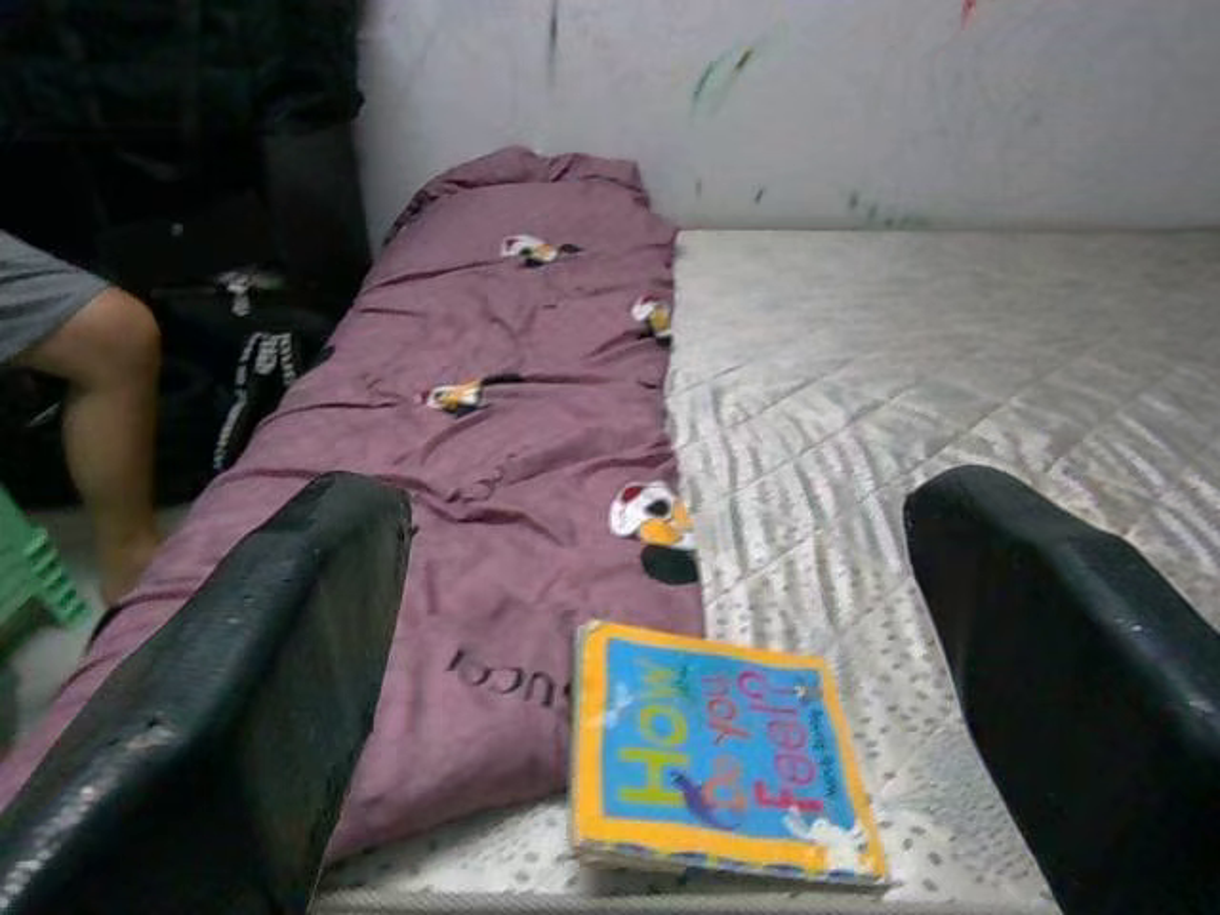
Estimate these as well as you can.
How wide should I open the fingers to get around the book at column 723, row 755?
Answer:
7.0 inches
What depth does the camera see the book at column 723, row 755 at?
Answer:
18.2 inches
